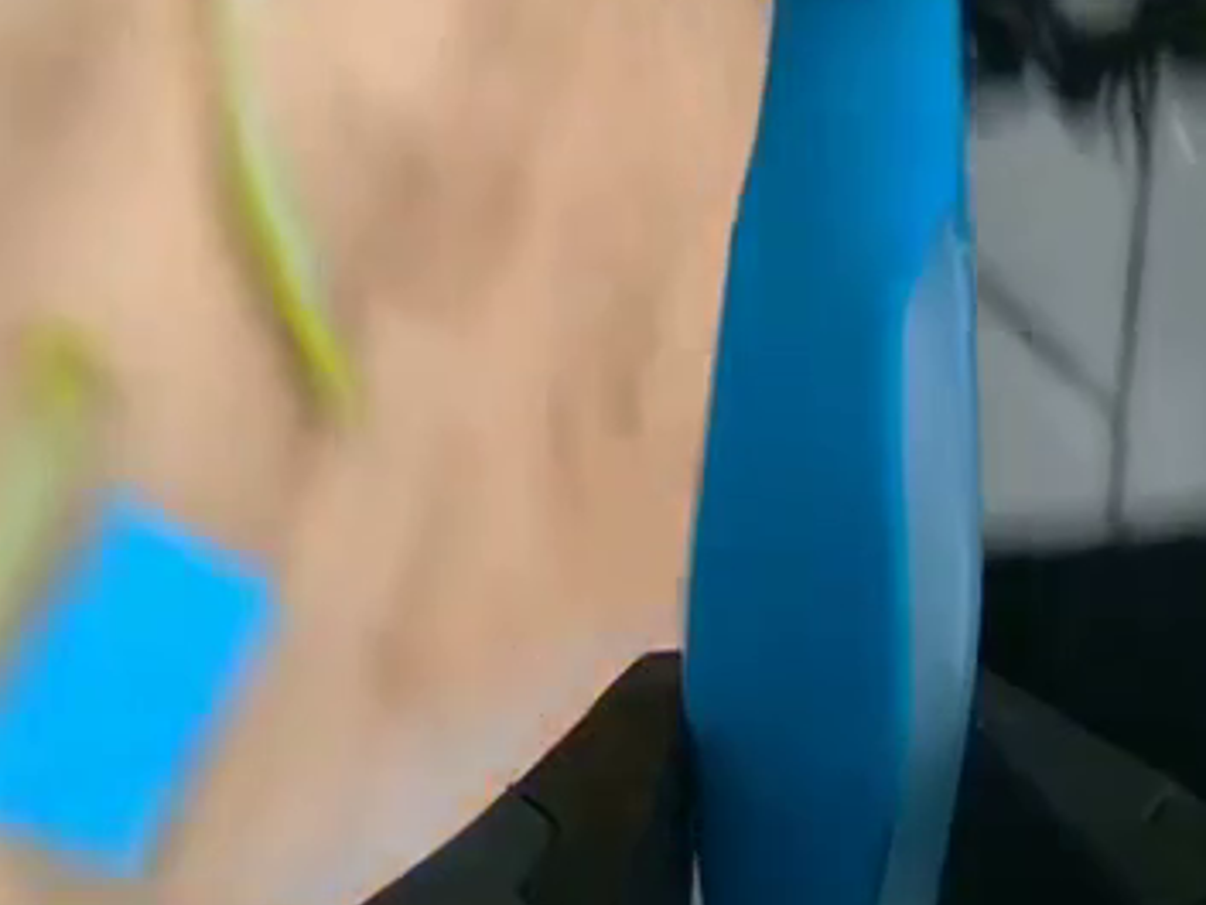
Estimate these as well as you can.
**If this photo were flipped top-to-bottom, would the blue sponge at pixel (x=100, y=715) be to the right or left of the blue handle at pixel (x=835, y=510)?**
Left.

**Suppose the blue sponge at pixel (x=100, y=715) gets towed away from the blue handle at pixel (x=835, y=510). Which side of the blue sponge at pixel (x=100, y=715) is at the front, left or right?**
Left.

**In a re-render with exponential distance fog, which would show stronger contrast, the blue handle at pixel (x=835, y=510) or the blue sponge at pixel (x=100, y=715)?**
The blue handle.

